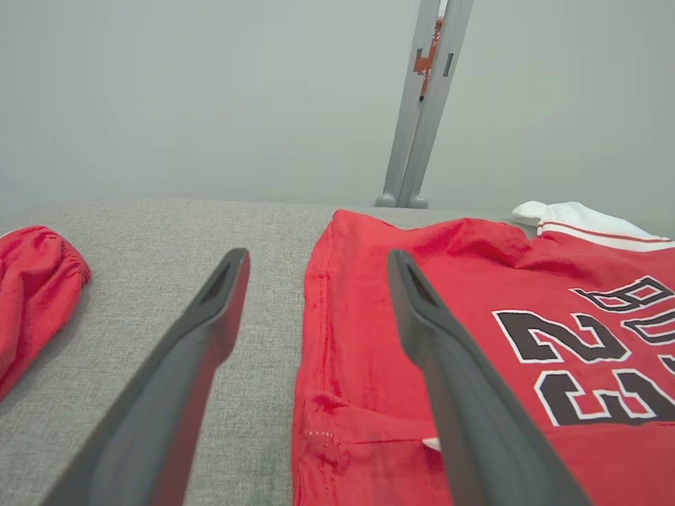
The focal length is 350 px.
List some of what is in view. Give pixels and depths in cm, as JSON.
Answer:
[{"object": "jersey", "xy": [491, 303], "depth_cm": 26.1}]

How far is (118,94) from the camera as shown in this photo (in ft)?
1.756

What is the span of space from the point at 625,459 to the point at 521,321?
9.7 cm

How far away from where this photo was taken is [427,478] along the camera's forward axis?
6.02 inches

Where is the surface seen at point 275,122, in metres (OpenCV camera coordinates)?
(-0.110, -0.231, 0.589)

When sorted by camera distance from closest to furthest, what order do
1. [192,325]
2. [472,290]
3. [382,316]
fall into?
[192,325] < [382,316] < [472,290]

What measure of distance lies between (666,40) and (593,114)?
0.147m

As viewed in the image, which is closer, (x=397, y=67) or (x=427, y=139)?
(x=397, y=67)

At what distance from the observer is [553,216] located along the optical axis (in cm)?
36.7

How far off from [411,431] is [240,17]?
58.0 centimetres

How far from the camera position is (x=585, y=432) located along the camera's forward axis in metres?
0.175

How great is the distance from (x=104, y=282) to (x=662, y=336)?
0.400m

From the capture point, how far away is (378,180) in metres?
0.677

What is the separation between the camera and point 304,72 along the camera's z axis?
1.794 feet

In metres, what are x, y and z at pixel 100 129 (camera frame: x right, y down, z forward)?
(-0.423, -0.222, 0.565)

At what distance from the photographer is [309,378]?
186 mm

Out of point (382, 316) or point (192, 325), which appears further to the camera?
point (382, 316)

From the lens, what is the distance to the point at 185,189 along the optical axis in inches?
25.51
